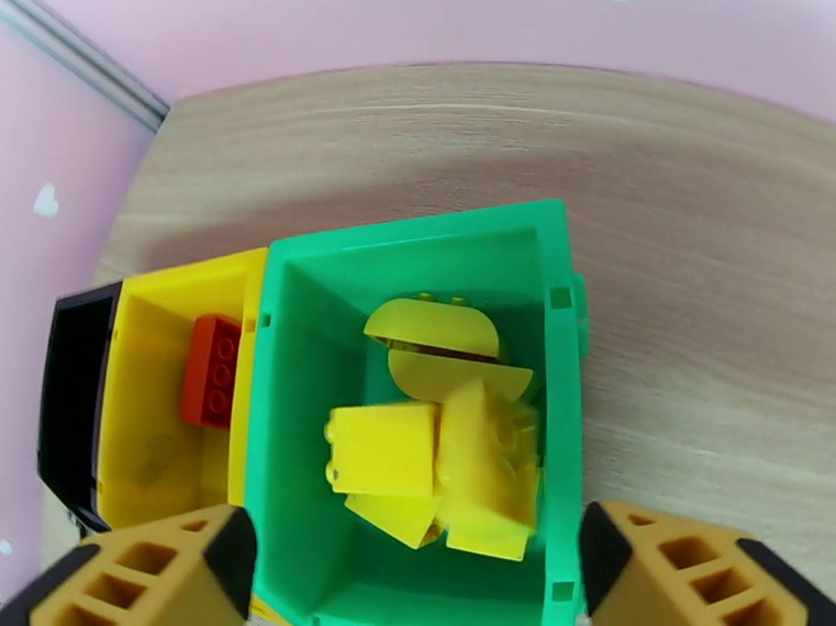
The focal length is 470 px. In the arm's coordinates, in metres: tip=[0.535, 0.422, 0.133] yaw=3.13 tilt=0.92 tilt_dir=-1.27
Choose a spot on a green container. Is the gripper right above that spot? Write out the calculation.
Green container: at (419, 222)
Where the gripper would land: (485, 512)
Offset right in the picture: about -0.014 m
Offset up in the picture: about 0.100 m
Picture right, in the arm's axes = (cos(yaw), sin(yaw)) = (cos(3.13), sin(3.13)) = (-1.000, 0.012)
Picture up, in the arm's axes = (-sin(yaw), cos(yaw)) = (-0.012, -1.000)
Move = offset right * picture right + offset up * picture up = -0.014 * (-1.000, 0.012) + 0.100 * (-0.012, -1.000) = (0.013, -0.100) m
Goal = tip + move = (0.535, 0.422) + (0.013, -0.100) = (0.548, 0.322) m
Length of the move = sqrt(0.013^2 + (-0.100)^2) = 0.101 m
Lined up (within 0.02 m)? 0.101 >= 0.02, so no
